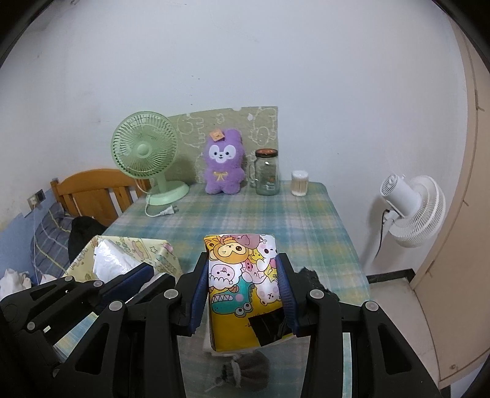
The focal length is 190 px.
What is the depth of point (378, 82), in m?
0.443
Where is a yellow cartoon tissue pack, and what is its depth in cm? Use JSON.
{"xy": [247, 318], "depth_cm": 8.8}
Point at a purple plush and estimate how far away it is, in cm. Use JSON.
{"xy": [223, 155], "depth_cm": 59.9}
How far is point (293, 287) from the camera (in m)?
0.084
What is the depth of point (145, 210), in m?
0.594
